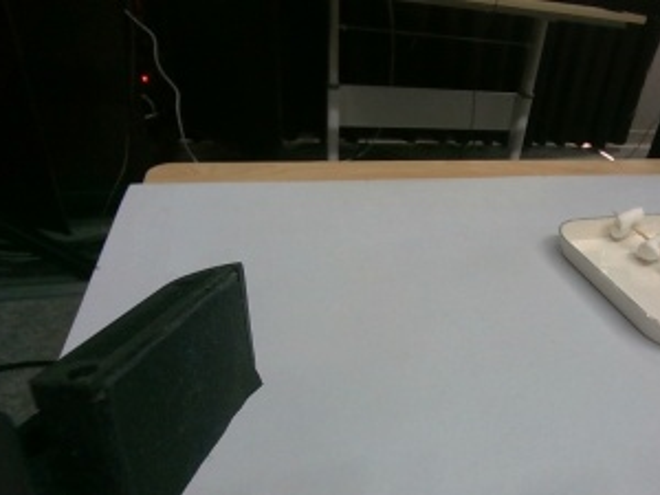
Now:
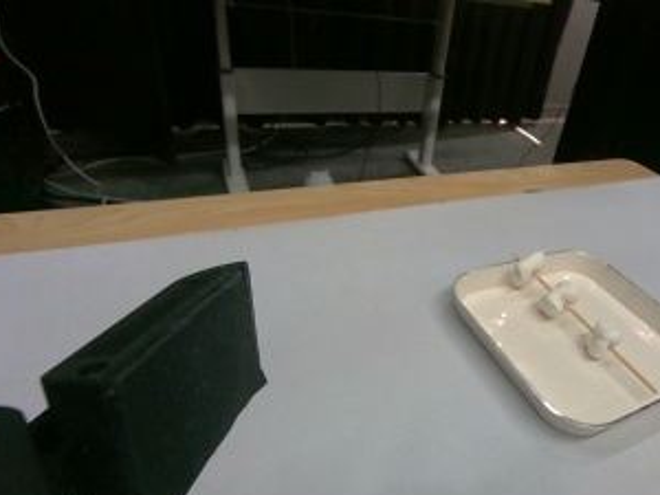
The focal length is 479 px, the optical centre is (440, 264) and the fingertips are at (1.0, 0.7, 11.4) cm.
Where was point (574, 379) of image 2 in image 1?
out of view
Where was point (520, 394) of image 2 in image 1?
[621, 316]
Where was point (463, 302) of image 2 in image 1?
[569, 241]
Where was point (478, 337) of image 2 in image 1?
[581, 271]
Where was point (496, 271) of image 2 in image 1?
[597, 224]
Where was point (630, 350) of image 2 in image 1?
out of view
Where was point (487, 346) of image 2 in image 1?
[590, 277]
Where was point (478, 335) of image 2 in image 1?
[582, 269]
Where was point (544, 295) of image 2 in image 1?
[642, 243]
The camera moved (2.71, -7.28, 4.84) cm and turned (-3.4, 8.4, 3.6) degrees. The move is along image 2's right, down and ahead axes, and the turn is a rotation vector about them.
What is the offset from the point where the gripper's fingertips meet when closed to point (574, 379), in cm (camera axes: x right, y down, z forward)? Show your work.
In image 1: out of view, so can't triangulate
Depth ≈ 31.3 cm
Right of the camera = (x - centre x) * depth / focal length = (574 - 440) * 31.3 / 479 = 8.8 cm
Down from the camera = (y - centre y) * depth / focal length = (379 - 264) * 31.3 / 479 = 7.5 cm
From the fingertips = (right, down, depth) - fingertips = (8.8, 7.5, 31.3) - (1.0, 0.7, 11.4) = (7.8, 6.8, 19.9) cm
Between the fingers? no
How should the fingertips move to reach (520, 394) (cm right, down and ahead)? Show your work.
In image 1: (621, 316)
Lens distortion: small
Corrected for the turn = (621, 316) rotated by (3.4, -8.4, -3.6) degrees = (546, 277)
Shift in y = 277 - 394 = -117 px
Pixels from centre = 277 - 264 = 13 px
Depth = (focal length * move down - pixels from centre * move ahead) / shift = (479 * (-7.28) - 13 * 4.84) / (-117) = (-3487.12 - 62.92) / (-117) = -3550.04 / (-117) = 30.3 cm
Right of the camera = (x - centre x) * depth / focal length = (520 - 440) * 30.3 / 479 = 5.1 cm
Down from the camera = (y - centre y) * depth / focal length = (394 - 264) * 30.3 / 479 = 8.2 cm
From the fingertips = (right, down, depth) - fingertips = (5.1, 8.2, 30.3) - (1.0, 0.7, 11.4) = (4.1, 7.5, 18.9) cm
Between the fingers? no
